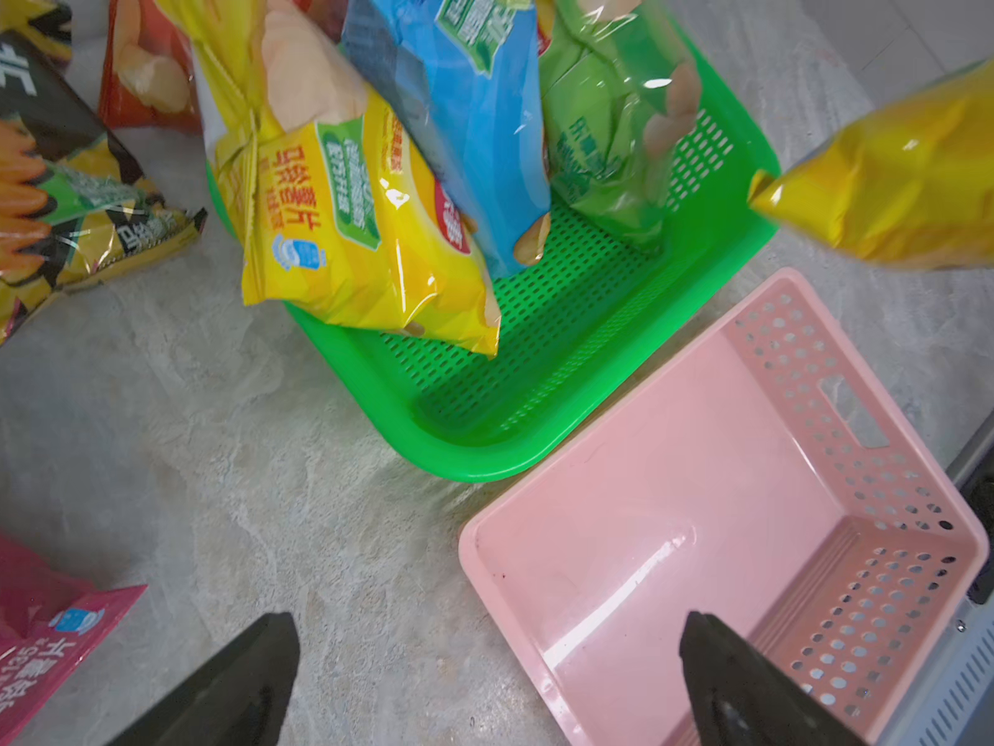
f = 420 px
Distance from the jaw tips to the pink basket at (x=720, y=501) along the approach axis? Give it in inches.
Close to 8 in.

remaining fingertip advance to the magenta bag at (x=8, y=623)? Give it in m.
Still 0.06 m.

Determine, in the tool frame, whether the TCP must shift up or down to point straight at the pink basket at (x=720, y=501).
In the tool frame, the vertical direction toward the pink basket at (x=720, y=501) is down.

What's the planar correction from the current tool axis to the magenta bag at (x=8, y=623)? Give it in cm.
The in-plane displacement from the gripper axis to the magenta bag at (x=8, y=623) amounts to 22 cm to the left and 9 cm down.

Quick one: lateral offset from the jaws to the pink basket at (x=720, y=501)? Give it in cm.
That's 20 cm to the right.

